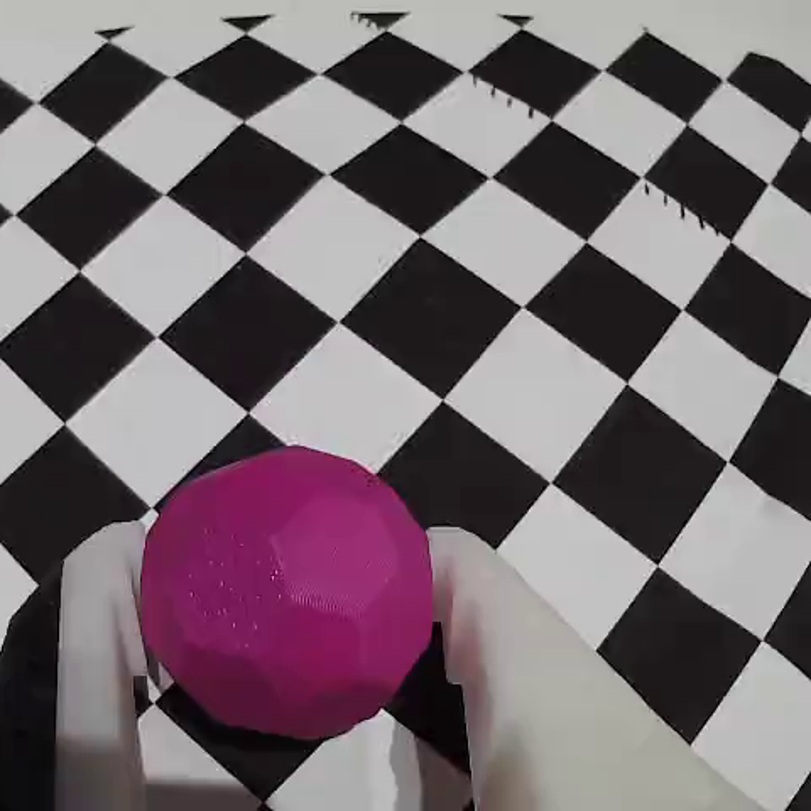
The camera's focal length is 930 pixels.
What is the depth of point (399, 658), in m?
0.102
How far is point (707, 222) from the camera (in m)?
0.151
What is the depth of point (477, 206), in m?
0.152
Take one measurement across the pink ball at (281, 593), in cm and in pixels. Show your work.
Real span ≈ 3.4 cm
Edge pixels: (142, 593), (431, 593)
Span in pixels = 431 - 142 = 289 px
